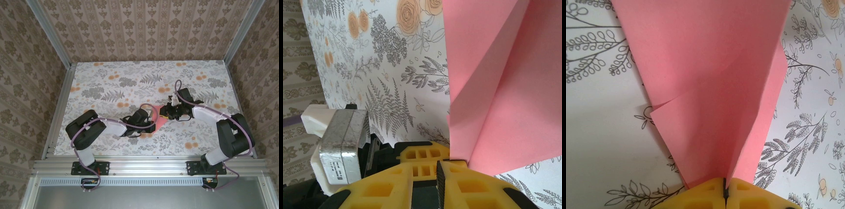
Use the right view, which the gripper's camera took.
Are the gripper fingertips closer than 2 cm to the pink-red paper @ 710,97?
no
